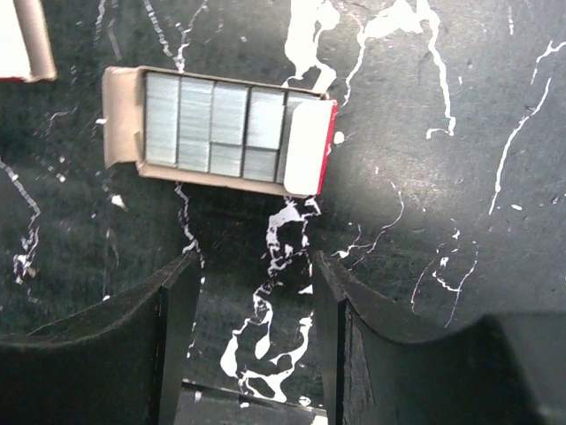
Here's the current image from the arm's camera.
1. In terms of distance from the camera, does the surface at [50, 150] exceed the surface at [14, 295]?
[1] Yes
[2] No
2
2. What depth would a depth sensor at the camera report for the surface at [38, 115]?
[1] 32.5 cm
[2] 15.3 cm
2
3. For this image, determine the depth of the surface at [115, 258].
[1] 9.6 cm
[2] 17.7 cm
2
4. Estimate the camera's range to the surface at [362, 195].
[1] 29.9 cm
[2] 16.1 cm
2
5. does the surface at [242, 246] exceed 39 cm in distance from the camera
[1] No
[2] Yes
1
6. Find out if the surface at [224, 354] is farther than 11 cm from the camera
[1] No
[2] Yes
2
